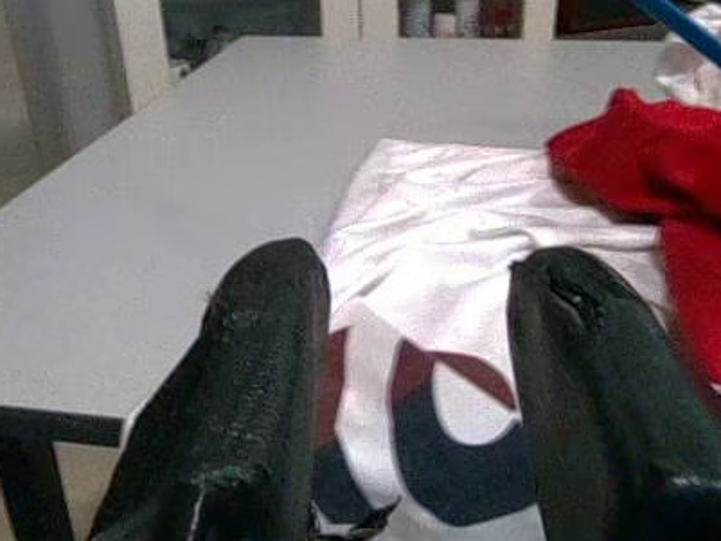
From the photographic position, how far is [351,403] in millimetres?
276

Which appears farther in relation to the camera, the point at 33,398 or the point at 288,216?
the point at 288,216

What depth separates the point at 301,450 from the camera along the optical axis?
71 millimetres

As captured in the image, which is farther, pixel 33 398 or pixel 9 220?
pixel 9 220

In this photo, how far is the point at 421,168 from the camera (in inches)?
19.44

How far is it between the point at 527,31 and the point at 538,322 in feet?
4.28

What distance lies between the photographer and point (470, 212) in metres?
0.42

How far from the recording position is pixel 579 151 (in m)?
0.45

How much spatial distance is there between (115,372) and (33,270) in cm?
11.9

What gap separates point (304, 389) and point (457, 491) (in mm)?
187

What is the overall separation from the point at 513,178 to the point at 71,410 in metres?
0.30

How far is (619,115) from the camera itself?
1.367 ft

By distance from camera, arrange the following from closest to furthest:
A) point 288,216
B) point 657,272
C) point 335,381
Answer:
point 335,381
point 657,272
point 288,216

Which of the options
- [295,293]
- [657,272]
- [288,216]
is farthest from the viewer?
[288,216]

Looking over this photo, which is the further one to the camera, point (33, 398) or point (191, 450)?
point (33, 398)

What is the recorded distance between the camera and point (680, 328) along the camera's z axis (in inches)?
12.41

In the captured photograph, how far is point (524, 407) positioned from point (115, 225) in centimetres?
39.1

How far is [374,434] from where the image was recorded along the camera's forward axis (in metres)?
0.26

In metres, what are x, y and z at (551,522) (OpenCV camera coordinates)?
(0.021, 0.027, 0.081)

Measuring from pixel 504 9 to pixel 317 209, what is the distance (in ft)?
3.21

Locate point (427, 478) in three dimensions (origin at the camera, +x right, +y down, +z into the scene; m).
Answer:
(0.022, 0.070, 0.250)

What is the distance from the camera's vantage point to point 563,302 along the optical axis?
83 mm

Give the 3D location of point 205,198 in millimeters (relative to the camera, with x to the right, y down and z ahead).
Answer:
(-101, -47, 477)
